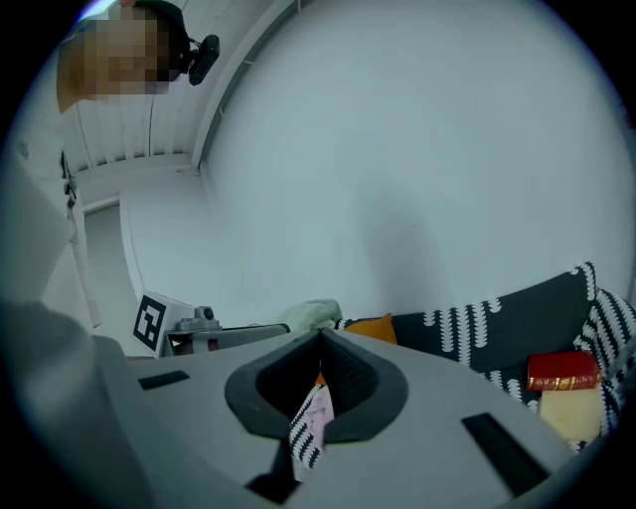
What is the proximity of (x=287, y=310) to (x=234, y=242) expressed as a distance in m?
0.97

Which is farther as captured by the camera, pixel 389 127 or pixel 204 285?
pixel 204 285

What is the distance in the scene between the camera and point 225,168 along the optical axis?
1210 millimetres

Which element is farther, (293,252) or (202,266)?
(202,266)

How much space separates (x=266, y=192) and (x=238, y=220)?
19.43 inches

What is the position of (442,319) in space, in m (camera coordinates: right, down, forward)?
(0.491, 0.262, 0.466)

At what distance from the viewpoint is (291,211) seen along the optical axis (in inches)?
33.30

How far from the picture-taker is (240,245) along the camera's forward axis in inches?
51.43

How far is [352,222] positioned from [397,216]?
0.20m

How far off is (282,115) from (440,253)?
108.0 cm

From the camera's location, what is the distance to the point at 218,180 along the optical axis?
1.33 m

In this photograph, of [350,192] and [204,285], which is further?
[204,285]

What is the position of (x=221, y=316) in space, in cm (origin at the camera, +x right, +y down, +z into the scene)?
(-95.6, 61.7, 125.5)

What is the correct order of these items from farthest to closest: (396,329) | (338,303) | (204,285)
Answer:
1. (204,285)
2. (338,303)
3. (396,329)

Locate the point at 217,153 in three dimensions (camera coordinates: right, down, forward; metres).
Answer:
(-1.100, -1.085, 1.261)

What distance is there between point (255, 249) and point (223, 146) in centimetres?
113.4

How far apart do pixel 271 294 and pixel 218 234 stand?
3.318 feet

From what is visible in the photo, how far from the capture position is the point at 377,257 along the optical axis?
0.63m

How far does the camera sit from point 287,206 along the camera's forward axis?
854 mm

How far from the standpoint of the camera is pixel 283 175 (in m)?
0.81

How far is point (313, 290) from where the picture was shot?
91.1 cm

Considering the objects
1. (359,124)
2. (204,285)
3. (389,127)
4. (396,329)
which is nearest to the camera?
(389,127)

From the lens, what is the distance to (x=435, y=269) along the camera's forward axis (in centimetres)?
48.8
